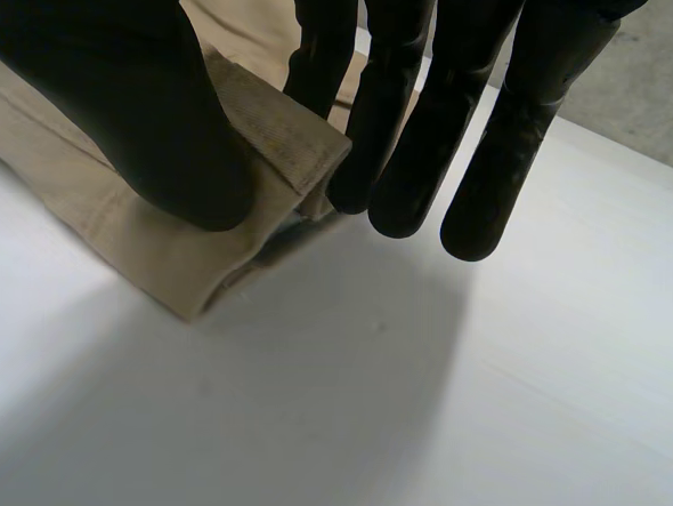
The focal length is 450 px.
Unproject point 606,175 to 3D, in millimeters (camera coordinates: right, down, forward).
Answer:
(297, -86, 493)

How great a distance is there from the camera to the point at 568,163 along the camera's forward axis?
1.598 feet

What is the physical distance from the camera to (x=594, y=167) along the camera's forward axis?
498mm

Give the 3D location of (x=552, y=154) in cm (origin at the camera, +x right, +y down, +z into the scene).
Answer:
(23.8, -10.8, 49.3)

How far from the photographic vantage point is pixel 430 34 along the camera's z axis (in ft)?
1.982

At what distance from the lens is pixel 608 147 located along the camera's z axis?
0.549 metres

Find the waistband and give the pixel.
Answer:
(297, 143)

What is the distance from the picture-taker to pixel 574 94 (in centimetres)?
57.0

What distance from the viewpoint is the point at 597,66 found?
1.795ft

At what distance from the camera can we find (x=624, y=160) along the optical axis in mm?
537

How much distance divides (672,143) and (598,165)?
14.0 centimetres

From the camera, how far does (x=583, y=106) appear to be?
0.574 meters
